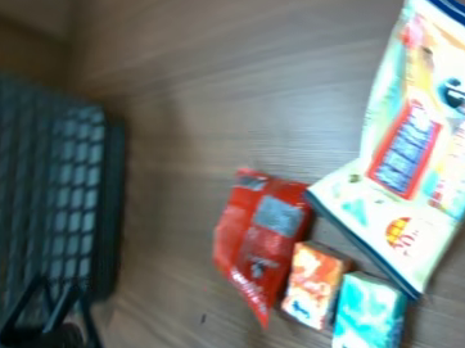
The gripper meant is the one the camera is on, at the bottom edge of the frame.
Q: How big is the sideways gap from the hand to the packet near (459, 78), and which way in mm? Roughly is fine. Use a full sentence.
A: Measured sideways from the fingers, the position of the packet near (459, 78) is 127 mm right.
Q: In the wrist-mounted camera's frame, is an up or a down shift needed to point at the packet near (459, 78)? Use a full sentence.
A: To point straight at the packet near (459, 78), the robot's hand shifts in its camera picture up.
Q: What depth does the camera see the packet near (459, 78) at in mm? Roughly is fine. Use a full sentence.
A: The camera is separated from the packet near (459, 78) by 306 mm.
